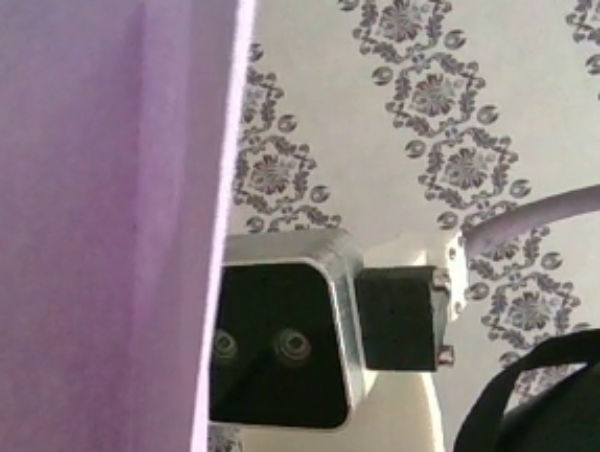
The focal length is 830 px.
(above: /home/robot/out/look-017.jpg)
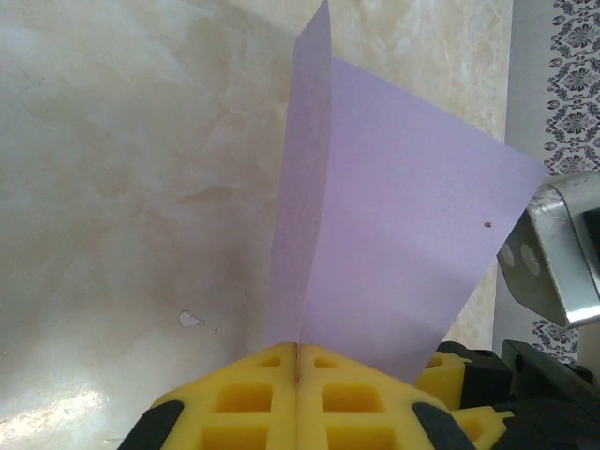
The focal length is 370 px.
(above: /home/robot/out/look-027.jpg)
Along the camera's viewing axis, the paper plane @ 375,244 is 9.8 centimetres out.
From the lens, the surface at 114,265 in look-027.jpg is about 11.4 centimetres away.
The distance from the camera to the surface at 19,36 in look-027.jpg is 9.2 centimetres.
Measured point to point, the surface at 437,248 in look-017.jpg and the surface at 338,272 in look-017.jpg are 3.2 centimetres apart.
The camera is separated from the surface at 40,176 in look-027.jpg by 9.7 centimetres.
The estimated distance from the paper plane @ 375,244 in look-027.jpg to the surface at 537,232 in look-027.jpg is 4.5 centimetres.
